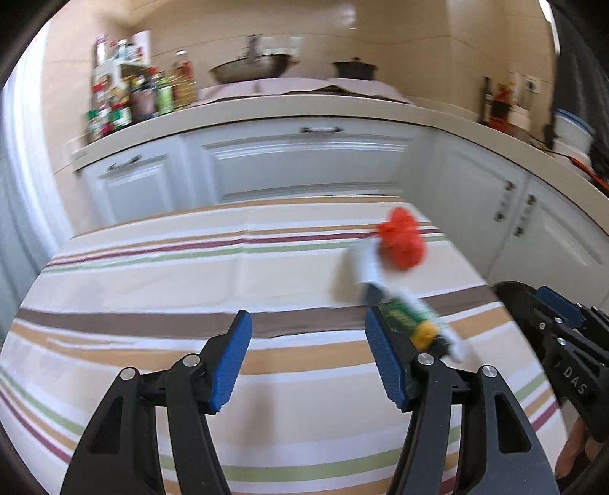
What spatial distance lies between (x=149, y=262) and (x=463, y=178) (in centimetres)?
81.6

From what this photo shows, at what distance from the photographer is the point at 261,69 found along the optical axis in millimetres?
596

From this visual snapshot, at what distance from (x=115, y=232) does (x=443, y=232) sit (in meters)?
0.945

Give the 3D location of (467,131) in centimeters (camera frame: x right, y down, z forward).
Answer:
(47.0, -36.8, 49.5)

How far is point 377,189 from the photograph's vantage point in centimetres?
77.1

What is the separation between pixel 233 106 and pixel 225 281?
0.500 meters

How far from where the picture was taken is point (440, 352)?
161 mm

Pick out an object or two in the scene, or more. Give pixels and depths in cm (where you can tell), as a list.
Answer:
- wok [251, 69]: 58.0 cm
- striped tablecloth [152, 274]: 25.0 cm
- black pot [354, 71]: 69.5 cm
- yellow band [424, 336]
- white wrapper [364, 263]: 22.5 cm

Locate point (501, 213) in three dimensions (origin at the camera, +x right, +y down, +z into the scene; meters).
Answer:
(0.523, -0.114, 0.460)

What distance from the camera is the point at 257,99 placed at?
501mm

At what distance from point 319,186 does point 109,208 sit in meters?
0.724

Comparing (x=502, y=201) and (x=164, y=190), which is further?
(x=164, y=190)

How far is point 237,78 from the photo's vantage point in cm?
60.7

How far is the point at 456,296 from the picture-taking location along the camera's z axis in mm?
223

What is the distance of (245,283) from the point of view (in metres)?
0.245

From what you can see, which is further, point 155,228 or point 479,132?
point 479,132

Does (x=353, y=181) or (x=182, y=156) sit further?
(x=353, y=181)

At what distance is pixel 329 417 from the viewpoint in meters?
0.138
